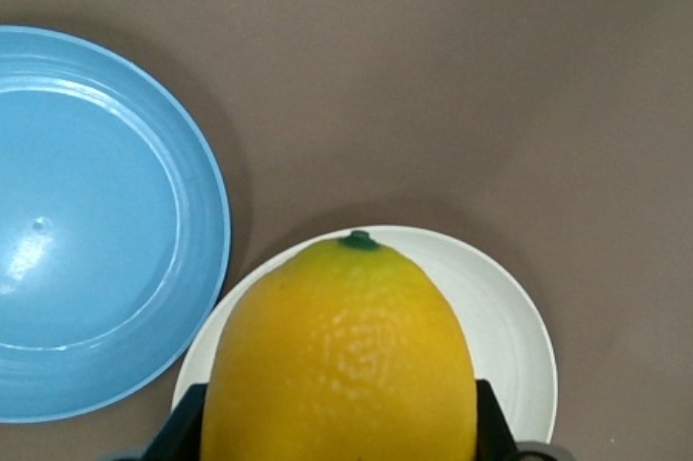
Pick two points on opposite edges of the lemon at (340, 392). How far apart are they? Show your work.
Actual size ≈ 5.8 cm
Edge pixels: (208, 392), (475, 392)
Size in the image = 475 − 208 = 267 px
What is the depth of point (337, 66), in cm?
32.9
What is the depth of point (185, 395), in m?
0.146
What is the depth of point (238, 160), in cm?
32.6
